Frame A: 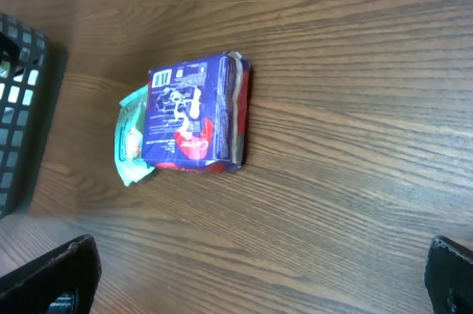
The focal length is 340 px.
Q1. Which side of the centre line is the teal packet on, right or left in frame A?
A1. left

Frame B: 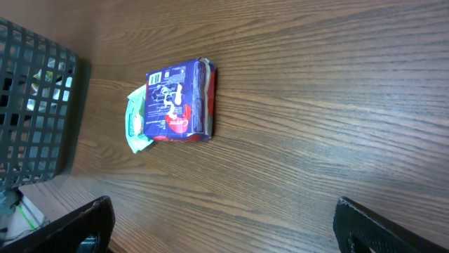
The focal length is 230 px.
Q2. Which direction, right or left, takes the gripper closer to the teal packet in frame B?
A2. left

